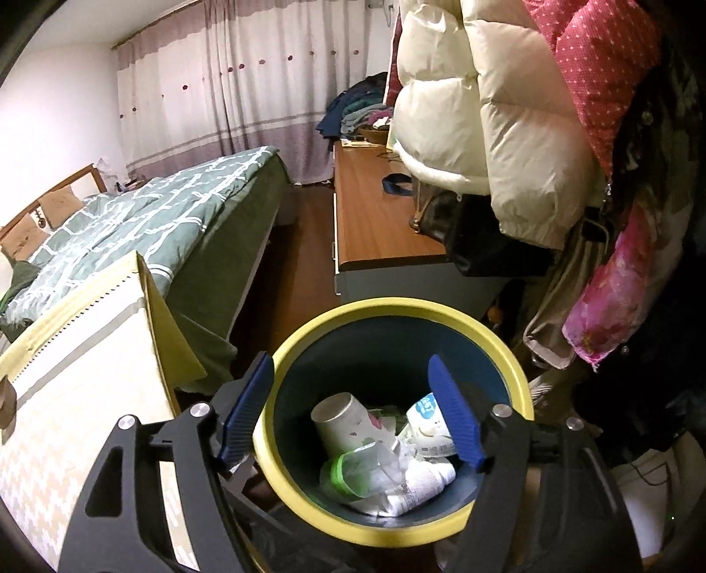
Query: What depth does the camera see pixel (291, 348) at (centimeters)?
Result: 24.6 cm
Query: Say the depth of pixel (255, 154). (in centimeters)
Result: 162.5 cm
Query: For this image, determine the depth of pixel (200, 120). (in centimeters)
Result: 217.3 cm
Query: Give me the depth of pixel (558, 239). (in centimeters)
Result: 20.8 cm
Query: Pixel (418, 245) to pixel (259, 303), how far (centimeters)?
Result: 103.3 cm
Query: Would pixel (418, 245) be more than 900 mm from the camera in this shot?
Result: no
